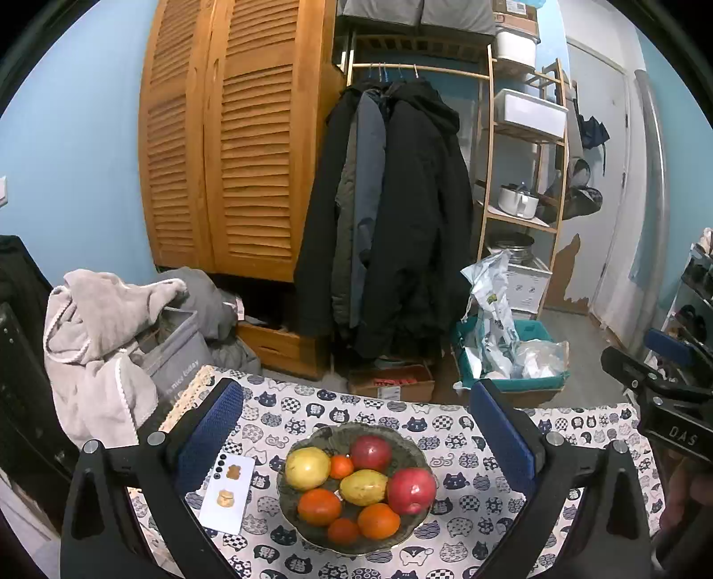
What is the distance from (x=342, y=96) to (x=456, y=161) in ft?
1.477

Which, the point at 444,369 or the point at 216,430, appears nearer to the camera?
the point at 216,430

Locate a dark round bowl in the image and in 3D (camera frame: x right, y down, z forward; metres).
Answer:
[290,503], at (-0.097, 0.308, 0.322)

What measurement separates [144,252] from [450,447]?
1.265 meters

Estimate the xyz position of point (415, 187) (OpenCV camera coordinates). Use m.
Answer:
(0.144, -0.266, 0.593)

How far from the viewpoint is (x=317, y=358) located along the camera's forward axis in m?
0.984

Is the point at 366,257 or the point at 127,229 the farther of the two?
the point at 127,229

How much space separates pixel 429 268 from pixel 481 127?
0.676 meters

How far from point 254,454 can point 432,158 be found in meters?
0.763

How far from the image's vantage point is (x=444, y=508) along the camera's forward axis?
0.325m

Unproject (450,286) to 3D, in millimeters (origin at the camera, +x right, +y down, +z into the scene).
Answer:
(256, -38, 699)

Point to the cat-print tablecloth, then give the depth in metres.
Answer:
(468,512), 0.309 metres

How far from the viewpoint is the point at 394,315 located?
0.702 m

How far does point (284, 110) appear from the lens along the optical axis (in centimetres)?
58.6

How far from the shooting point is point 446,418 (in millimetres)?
482

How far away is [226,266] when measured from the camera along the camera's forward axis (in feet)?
2.862

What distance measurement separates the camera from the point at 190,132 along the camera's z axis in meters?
0.644

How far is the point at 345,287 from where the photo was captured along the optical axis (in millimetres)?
708

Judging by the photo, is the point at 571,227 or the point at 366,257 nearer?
the point at 366,257
